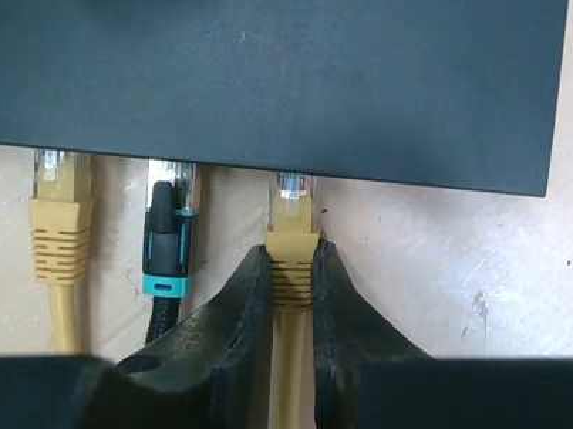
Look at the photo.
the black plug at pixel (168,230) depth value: 14 cm
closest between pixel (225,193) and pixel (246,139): Pixel (246,139)
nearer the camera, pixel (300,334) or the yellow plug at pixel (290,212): Pixel (300,334)
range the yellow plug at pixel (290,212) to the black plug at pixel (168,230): 3 cm
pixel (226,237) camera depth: 15 cm
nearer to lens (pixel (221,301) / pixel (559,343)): Pixel (221,301)
